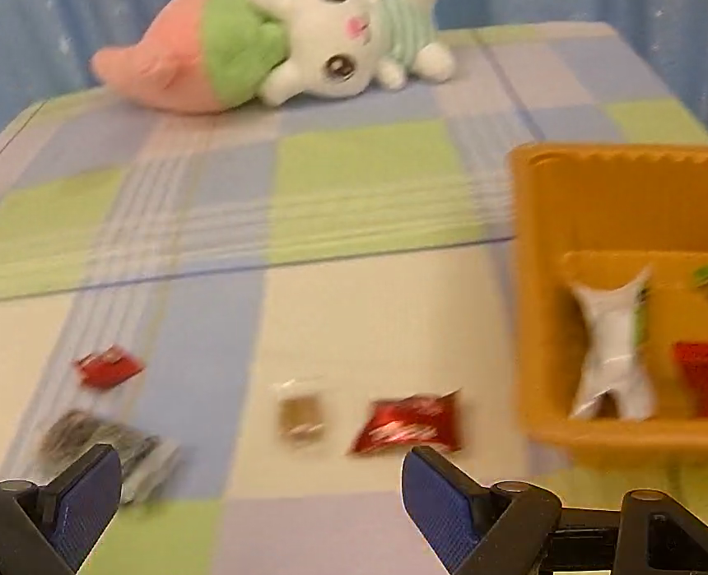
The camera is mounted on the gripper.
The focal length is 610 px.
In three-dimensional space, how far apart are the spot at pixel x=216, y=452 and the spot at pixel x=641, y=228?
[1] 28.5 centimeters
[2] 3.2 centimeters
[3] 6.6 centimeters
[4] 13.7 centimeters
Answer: [1]
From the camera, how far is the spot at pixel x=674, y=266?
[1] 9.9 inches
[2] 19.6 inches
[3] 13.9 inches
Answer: [3]
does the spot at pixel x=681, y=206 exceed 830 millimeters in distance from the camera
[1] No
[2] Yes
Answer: [1]
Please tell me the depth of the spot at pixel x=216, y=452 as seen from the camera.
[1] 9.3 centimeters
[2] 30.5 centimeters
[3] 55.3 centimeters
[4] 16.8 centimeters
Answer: [2]
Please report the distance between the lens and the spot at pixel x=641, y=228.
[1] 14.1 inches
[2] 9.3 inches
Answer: [1]
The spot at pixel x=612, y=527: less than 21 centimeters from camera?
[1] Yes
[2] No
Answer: [1]
